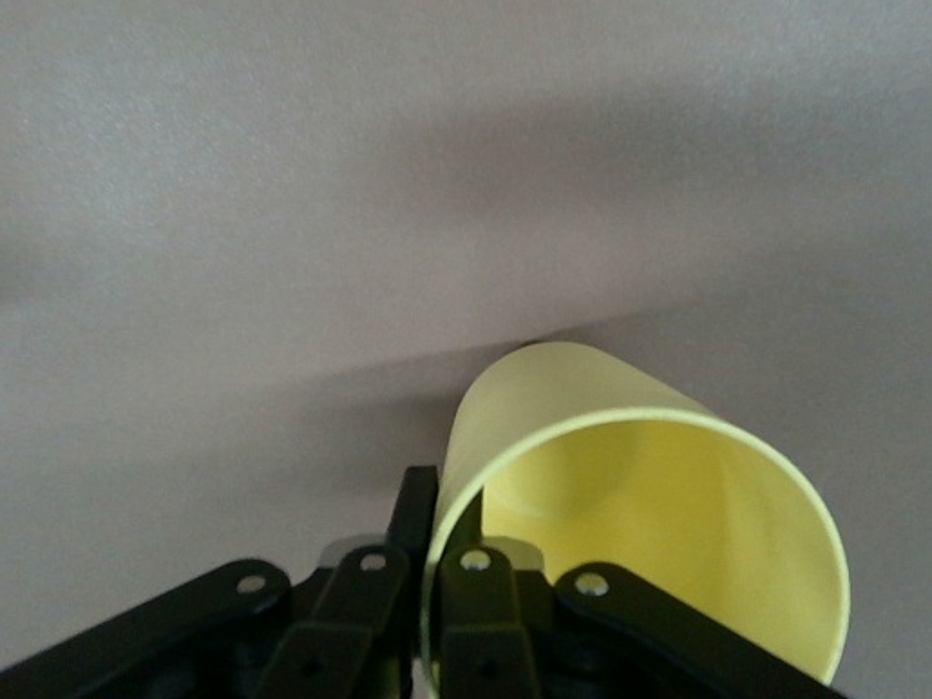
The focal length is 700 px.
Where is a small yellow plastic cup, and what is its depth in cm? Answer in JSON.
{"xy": [594, 462], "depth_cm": 20.4}
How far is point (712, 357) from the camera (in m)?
0.204
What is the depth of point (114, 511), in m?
0.201
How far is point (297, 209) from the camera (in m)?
0.190
